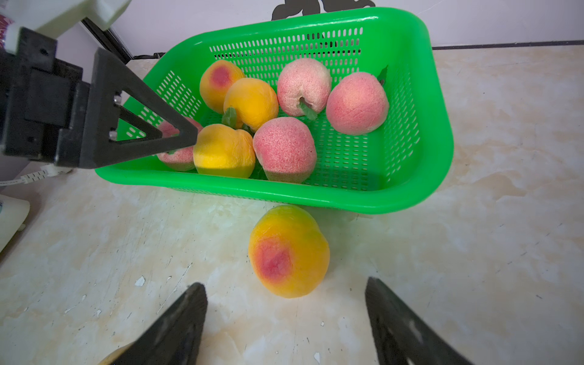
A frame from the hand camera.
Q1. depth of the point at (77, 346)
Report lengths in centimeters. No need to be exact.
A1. 23 cm

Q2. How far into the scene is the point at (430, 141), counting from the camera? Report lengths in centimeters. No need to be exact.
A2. 16 cm

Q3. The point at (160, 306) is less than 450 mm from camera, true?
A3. yes

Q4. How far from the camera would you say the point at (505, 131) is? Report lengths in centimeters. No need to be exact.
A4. 25 cm

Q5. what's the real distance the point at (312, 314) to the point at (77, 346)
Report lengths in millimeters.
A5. 273 mm

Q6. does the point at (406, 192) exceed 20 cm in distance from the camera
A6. no

